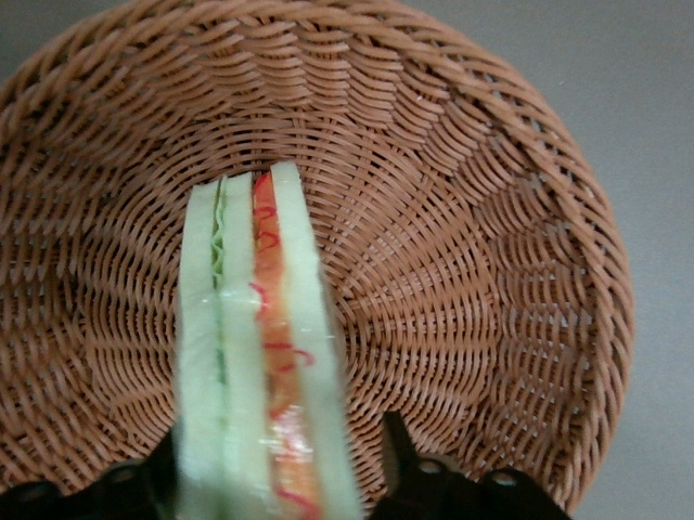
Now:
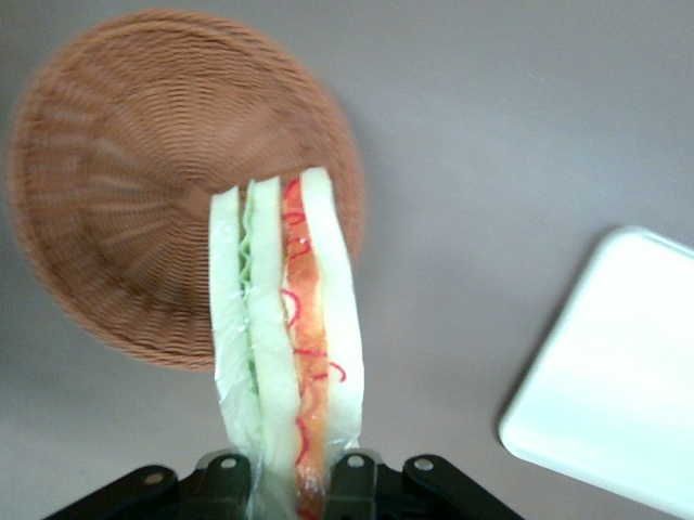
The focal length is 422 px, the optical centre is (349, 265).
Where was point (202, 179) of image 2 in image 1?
hidden
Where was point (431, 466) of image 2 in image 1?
on the gripper
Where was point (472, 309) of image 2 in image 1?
out of view
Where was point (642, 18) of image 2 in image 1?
out of view
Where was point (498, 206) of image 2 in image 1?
out of view
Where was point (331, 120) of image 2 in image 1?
[614, 311]
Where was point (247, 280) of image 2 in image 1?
moved
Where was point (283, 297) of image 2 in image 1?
moved
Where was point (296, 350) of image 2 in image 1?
moved
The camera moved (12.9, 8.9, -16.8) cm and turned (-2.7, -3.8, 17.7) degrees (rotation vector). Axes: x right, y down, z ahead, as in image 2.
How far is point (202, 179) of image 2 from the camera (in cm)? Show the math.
Same point in image 1: hidden, so can't triangulate
Depth ≈ 38.4 cm
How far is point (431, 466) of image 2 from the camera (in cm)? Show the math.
Same point in image 1: it moves with the camera, so can't triangulate
Depth ≈ 11.0 cm
